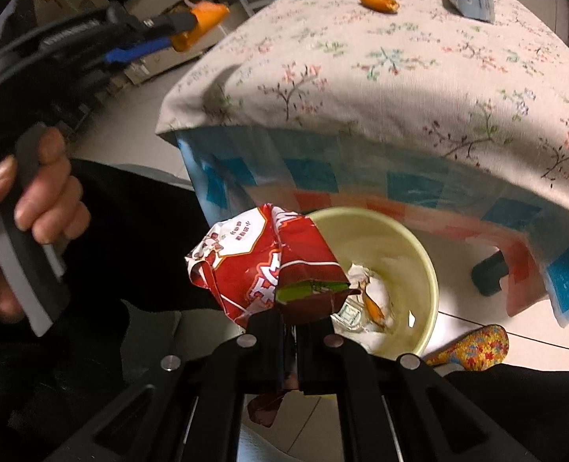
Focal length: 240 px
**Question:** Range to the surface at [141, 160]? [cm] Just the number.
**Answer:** 113.9

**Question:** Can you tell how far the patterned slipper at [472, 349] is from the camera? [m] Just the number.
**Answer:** 0.281

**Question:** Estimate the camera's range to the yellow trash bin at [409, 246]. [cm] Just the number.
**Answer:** 24.4

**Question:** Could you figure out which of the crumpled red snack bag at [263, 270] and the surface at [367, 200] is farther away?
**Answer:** surface at [367, 200]

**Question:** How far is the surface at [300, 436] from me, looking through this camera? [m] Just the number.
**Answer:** 0.383

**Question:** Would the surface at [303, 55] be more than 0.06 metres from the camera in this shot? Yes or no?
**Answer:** yes

